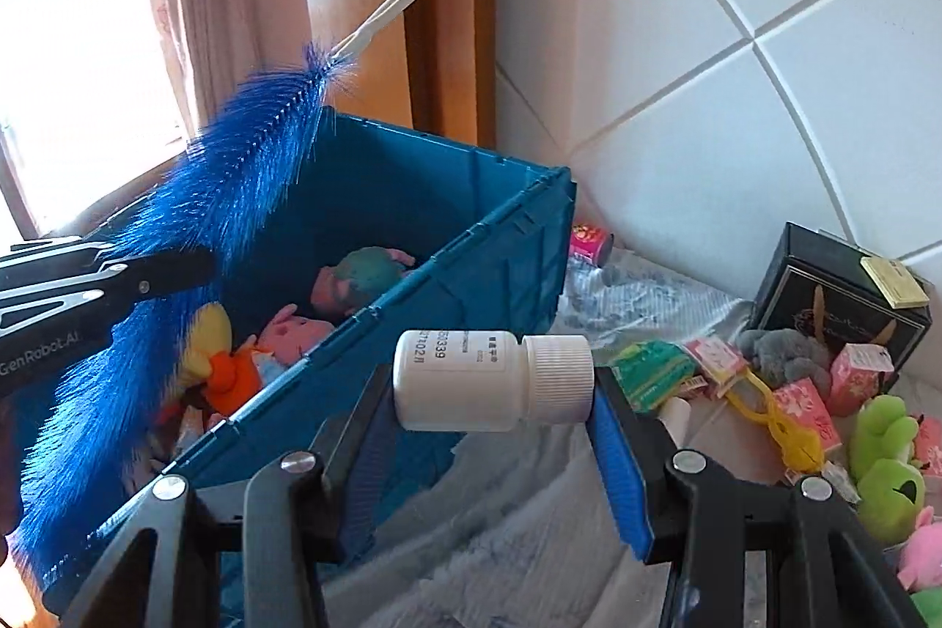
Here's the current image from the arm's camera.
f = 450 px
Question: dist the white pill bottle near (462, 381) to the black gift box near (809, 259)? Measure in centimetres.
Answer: 62.8

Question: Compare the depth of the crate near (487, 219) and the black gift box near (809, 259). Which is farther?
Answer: black gift box

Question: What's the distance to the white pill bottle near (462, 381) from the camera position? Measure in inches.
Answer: 4.3

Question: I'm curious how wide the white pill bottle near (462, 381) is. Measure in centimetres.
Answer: 2.6

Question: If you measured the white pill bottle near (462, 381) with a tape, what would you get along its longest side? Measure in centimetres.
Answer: 5.0

